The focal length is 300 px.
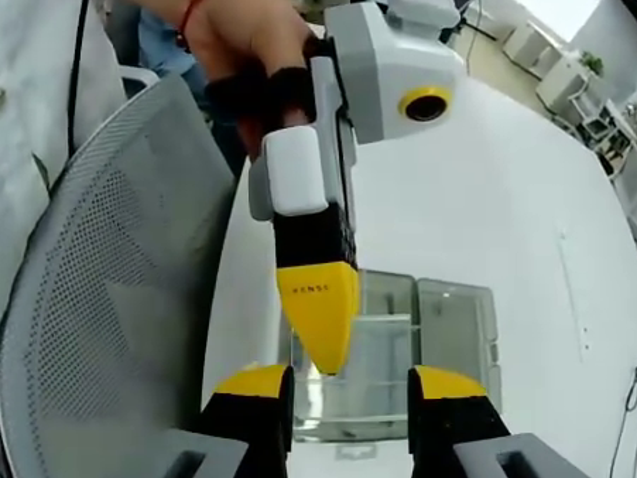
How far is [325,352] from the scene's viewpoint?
112mm

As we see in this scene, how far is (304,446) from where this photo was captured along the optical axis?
0.232 m

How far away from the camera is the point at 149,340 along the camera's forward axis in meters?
0.227

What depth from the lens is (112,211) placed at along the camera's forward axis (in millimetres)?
196

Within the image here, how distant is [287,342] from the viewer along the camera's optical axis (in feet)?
0.911

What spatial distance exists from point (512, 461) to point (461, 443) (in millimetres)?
14

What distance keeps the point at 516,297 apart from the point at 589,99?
346.0cm

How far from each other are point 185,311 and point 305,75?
0.828 ft

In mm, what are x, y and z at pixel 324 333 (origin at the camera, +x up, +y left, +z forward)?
(-36, -2, 110)

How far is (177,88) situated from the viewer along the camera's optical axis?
0.733 feet

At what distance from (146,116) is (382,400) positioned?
1.111 feet

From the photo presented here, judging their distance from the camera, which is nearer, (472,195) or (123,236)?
(123,236)

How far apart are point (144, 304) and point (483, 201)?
0.484 metres

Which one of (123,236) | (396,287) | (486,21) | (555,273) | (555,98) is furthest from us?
(486,21)

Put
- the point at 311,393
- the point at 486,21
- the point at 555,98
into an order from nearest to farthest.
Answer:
1. the point at 311,393
2. the point at 555,98
3. the point at 486,21

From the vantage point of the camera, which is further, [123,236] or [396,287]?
[396,287]

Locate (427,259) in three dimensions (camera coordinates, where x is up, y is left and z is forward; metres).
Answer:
(-0.026, -0.135, 0.355)

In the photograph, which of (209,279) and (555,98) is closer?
(209,279)

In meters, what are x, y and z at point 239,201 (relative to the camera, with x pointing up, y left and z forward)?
(0.043, 0.092, 0.334)

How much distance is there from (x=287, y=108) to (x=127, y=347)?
0.742ft

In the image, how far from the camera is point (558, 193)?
0.522 m

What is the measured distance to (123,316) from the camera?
0.679 ft

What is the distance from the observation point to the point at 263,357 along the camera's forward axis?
0.266m
